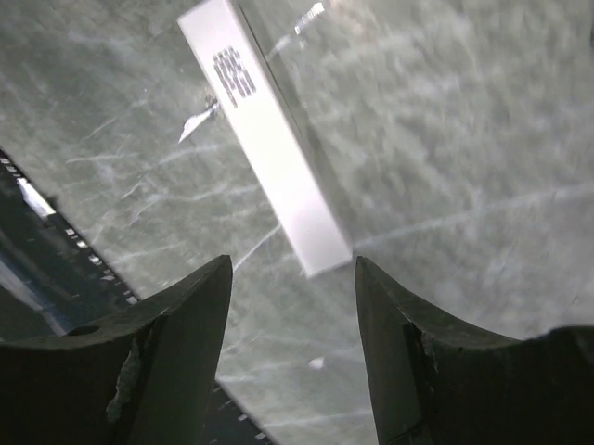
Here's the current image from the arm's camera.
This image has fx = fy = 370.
What's the distance from my viewpoint to the spot at pixel (x=103, y=307) in centimeters?
26.4
Camera-to-spot at pixel (x=169, y=253) range in centimeters?
24.6
Where along the depth axis is the spot at pixel (x=522, y=28), counting from the camera in centimeters?
18.2
How far back from the lens is the spot at pixel (x=56, y=95) in centimeters?
22.5
